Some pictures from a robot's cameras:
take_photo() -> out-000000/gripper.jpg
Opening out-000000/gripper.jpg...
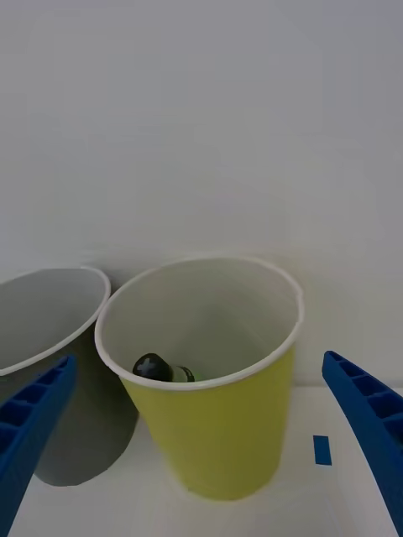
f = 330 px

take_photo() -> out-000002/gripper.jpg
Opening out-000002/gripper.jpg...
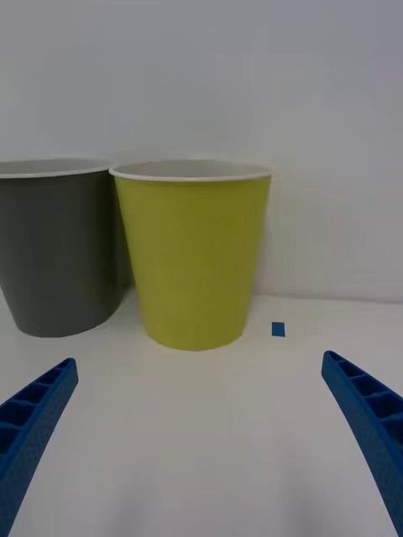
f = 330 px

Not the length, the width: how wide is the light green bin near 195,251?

roughly 16.2 cm

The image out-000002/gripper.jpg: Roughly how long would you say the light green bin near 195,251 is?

roughly 28.4 cm

